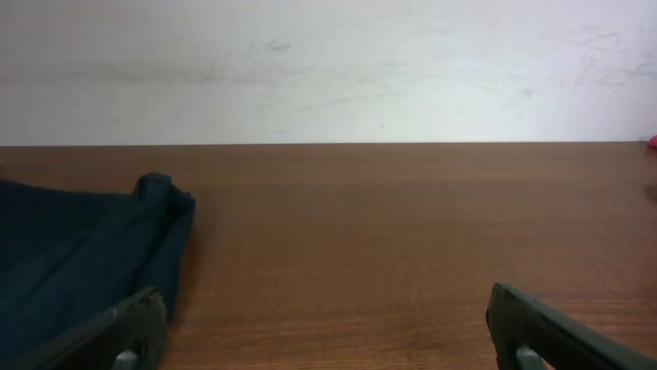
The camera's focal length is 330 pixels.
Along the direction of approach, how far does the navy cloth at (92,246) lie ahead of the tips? roughly 163 mm
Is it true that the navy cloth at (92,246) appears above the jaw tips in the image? yes
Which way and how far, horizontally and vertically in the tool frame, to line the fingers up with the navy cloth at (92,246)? 206 mm to the left / 101 mm down
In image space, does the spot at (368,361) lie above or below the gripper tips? below
